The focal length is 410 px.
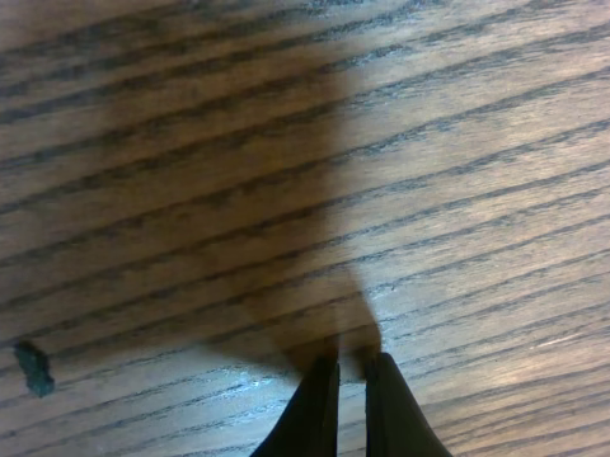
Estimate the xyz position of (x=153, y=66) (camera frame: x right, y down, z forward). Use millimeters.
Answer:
(-25, -26, 70)

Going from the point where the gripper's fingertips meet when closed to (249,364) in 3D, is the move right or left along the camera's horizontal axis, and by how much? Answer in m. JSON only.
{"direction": "left", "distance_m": 0.021}

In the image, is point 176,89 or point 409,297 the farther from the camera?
point 409,297

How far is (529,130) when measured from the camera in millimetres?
80

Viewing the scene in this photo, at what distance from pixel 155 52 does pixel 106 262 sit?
3.9 cm

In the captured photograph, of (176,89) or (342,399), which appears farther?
(342,399)

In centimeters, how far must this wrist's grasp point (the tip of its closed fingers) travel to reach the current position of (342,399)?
0.9

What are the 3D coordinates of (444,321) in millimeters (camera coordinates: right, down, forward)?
(33, 22, 95)

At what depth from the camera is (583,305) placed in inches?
3.90

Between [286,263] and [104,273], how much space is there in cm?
3.4

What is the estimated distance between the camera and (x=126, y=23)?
6.7 cm

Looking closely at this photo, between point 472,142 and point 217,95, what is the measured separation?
0.049m

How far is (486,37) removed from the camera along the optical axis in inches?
2.88

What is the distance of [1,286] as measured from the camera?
0.080 metres

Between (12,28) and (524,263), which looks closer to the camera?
(12,28)

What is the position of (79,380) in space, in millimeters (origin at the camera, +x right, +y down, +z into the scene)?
(-46, 31, 89)

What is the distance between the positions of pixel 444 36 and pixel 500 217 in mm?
40

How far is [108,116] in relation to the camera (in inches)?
2.83

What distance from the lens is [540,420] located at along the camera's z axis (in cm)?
11.3

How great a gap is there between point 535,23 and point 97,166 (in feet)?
0.274

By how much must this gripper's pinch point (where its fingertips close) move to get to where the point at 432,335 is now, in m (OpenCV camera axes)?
(0.022, -0.008, 0.002)

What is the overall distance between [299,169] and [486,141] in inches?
1.50

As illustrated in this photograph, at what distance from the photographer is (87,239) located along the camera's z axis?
0.079 metres

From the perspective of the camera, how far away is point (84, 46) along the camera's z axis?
0.222 ft
